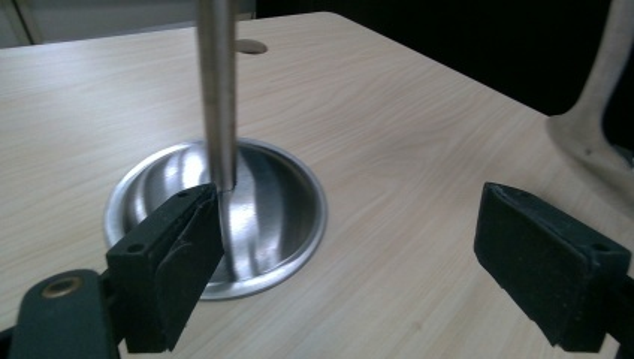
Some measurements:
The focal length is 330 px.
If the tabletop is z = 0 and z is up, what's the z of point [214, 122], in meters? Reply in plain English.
Its height is 0.074 metres.
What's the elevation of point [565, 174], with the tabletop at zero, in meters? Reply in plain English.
It's 0.000 metres up.
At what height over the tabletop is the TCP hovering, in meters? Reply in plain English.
The drop is 0.103 metres.
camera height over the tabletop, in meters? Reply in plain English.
The camera is at 0.183 metres.
